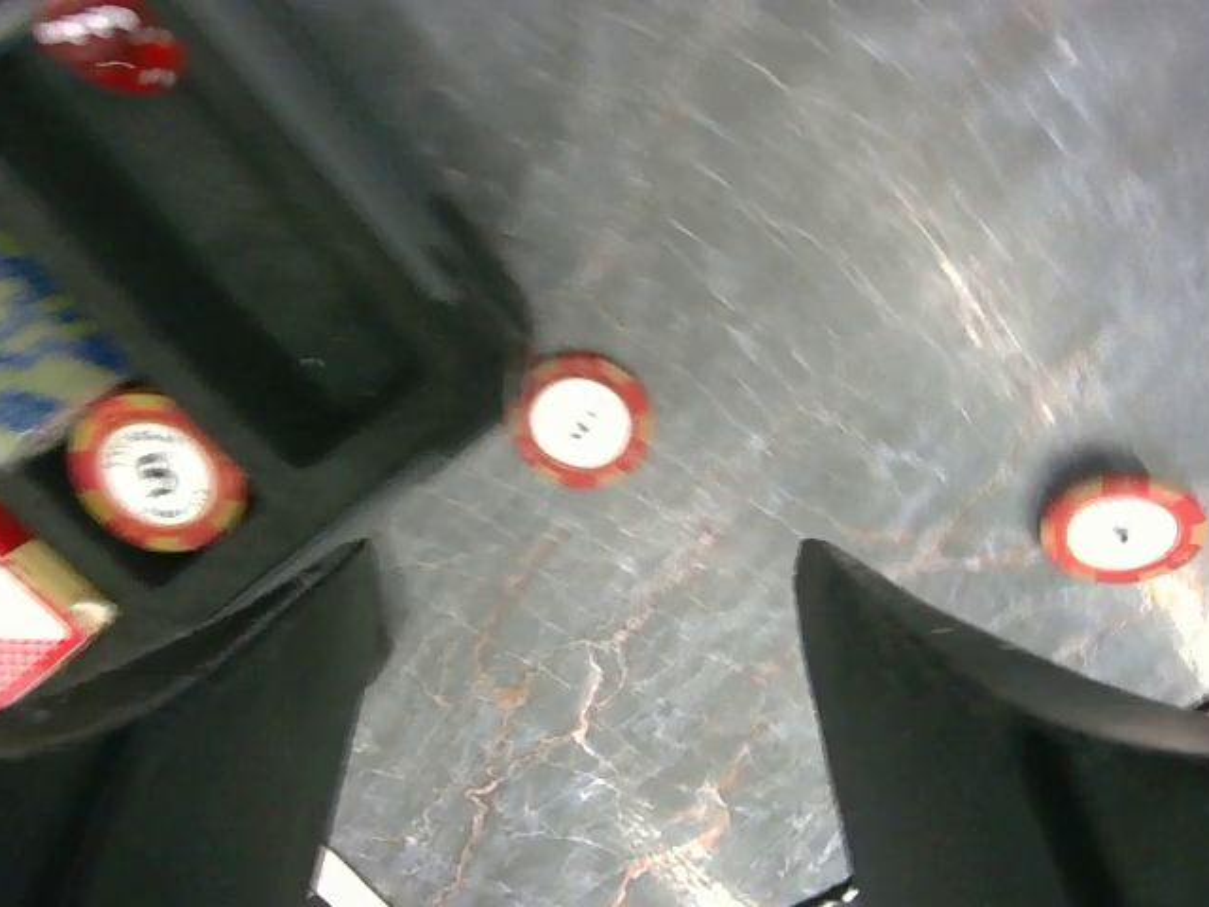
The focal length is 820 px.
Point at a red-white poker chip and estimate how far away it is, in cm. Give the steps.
Location: (1126, 528)
Edge pixels: (1041, 530), (1208, 530)
Size in the image = 1208 − 1041 = 167 px
Real size ≈ 4.7 cm
Depth = focal length × real size ÷ size in the image = 820 × 4.7 ÷ 167 = 23.1 cm
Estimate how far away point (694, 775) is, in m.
0.280
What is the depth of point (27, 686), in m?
0.198
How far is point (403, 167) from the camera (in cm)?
20.9
